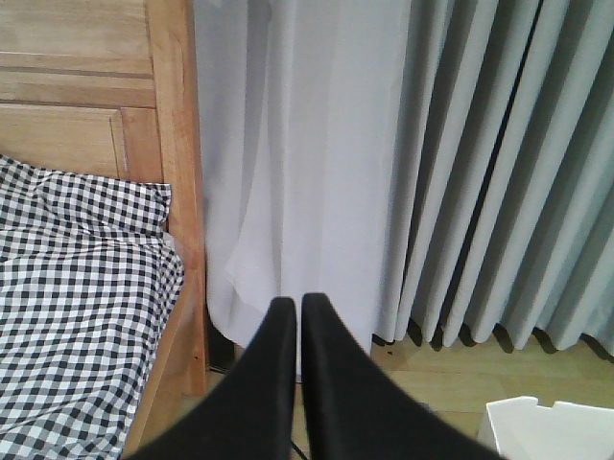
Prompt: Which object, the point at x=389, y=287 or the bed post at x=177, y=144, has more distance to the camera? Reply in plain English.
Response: Probably the point at x=389, y=287.

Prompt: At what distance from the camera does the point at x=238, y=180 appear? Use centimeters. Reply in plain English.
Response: Roughly 104.0 centimeters from the viewpoint.

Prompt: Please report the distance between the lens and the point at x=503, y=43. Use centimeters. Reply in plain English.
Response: Close to 100.7 centimeters.

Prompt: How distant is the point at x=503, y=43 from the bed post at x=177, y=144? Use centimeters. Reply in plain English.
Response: Somewhere around 70.4 centimeters.

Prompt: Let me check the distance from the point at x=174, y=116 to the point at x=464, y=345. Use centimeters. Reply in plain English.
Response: Just about 109.3 centimeters.

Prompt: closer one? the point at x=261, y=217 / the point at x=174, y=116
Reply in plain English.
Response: Should be the point at x=174, y=116.

